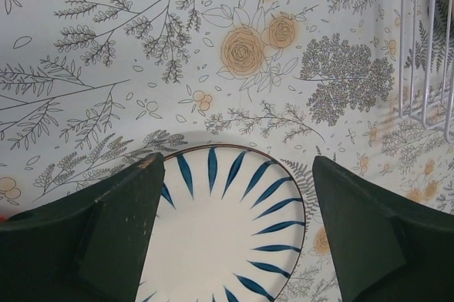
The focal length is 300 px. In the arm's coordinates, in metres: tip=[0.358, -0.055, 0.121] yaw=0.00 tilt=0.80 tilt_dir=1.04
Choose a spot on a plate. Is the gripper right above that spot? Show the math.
Plate: pixel (228, 230)
Spot straight below the gripper: (179, 123)
Error right in the image ≈ 0.041 m
Error up in the image ≈ -0.103 m
Image right, in the arm's axes = (cos(yaw), sin(yaw)) = (cos(0.00), sin(0.00)) = (1.000, 0.000)
Image up, in the arm's axes = (-sin(yaw), cos(yaw)) = (0.000, 1.000)
Move = error right × image right + error up × image up = 0.041 × (1.000, 0.000) + (-0.103) × (0.000, 1.000) = (0.041, -0.103) m
Goal = tip + move = (0.358, -0.055) + (0.041, -0.103) = (0.399, -0.158) m
Length of the move = √(0.041² + (-0.103)²) = 0.111 m
Lined up (within 0.02 m)? 0.111 ≥ 0.02, so no
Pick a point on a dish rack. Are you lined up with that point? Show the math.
Dish rack: pixel (425, 84)
Spot straight below the gripper: (179, 123)
Error right in the image ≈ 0.260 m
Error up in the image ≈ 0.026 m
Image right, in the arm's axes = (cos(yaw), sin(yaw)) = (cos(0.00), sin(0.00)) = (1.000, 0.000)
Image up, in the arm's axes = (-sin(yaw), cos(yaw)) = (0.000, 1.000)
Move = error right × image right + error up × image up = 0.260 × (1.000, 0.000) + 0.026 × (0.000, 1.000) = (0.260, 0.026) m
Goal = tip + move = (0.358, -0.055) + (0.260, 0.026) = (0.618, -0.029) m
Length of the move = √(0.260² + 0.026²) = 0.261 m
Lined up (within 0.02 m)? 0.261 ≥ 0.02, so no
